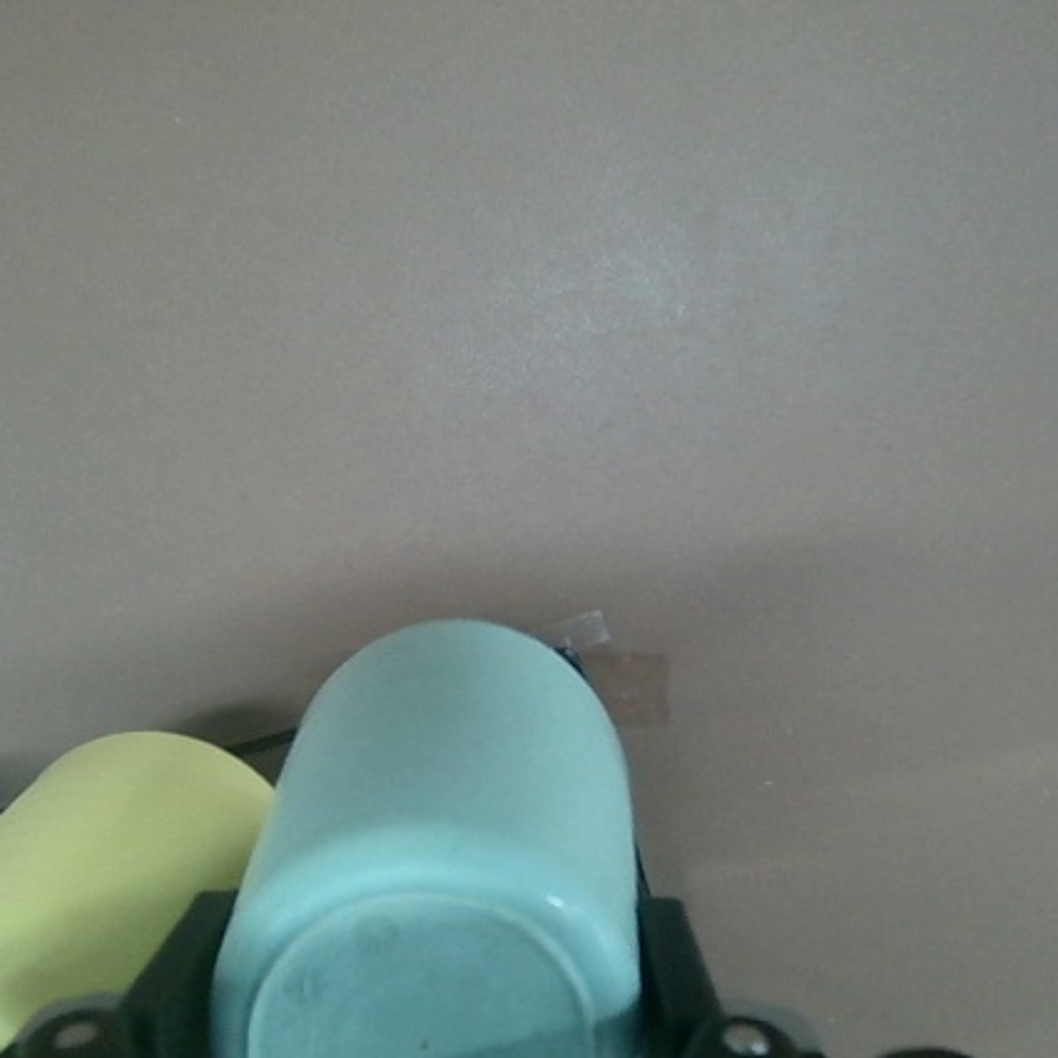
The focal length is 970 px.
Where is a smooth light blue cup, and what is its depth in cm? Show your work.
Position in the image: (429, 992)
Edges: (237, 902), (633, 902)
Size in the image = 633 - 237 = 396 px
Physical size ≈ 5.2 cm
Depth = focal length * physical size / size in the image = 970 * 5.2 / 396 = 12.7 cm
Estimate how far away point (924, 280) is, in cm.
28.4
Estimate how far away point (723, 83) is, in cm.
27.7
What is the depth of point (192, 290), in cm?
28.7
